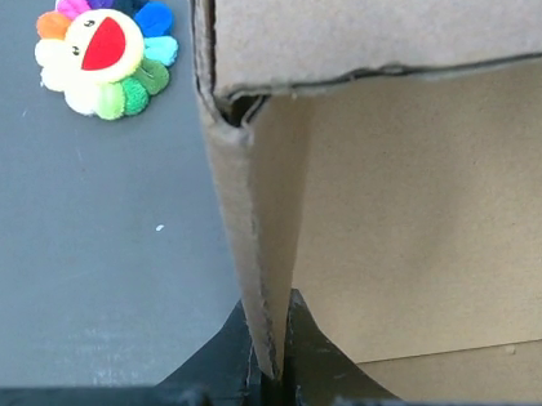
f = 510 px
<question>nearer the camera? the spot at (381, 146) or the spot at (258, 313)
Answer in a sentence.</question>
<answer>Between the spot at (381, 146) and the spot at (258, 313), the one more in the foreground is the spot at (258, 313).</answer>
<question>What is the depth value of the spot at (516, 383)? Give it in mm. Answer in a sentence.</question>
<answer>The depth of the spot at (516, 383) is 207 mm.</answer>
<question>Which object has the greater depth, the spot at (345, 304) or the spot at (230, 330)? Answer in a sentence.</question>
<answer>Comparing the spot at (345, 304) with the spot at (230, 330), the object at greater depth is the spot at (345, 304).</answer>
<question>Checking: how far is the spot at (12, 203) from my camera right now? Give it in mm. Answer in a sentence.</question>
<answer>The spot at (12, 203) is at a depth of 260 mm.</answer>
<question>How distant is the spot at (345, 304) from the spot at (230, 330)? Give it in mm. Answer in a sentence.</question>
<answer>The segment joining the spot at (230, 330) and the spot at (345, 304) has a length of 88 mm.</answer>
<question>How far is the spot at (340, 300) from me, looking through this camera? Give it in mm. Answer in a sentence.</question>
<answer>Looking through the camera, the spot at (340, 300) is about 187 mm away.</answer>
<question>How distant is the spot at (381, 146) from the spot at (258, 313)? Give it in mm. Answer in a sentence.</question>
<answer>The spot at (258, 313) and the spot at (381, 146) sit about 80 mm from each other.</answer>
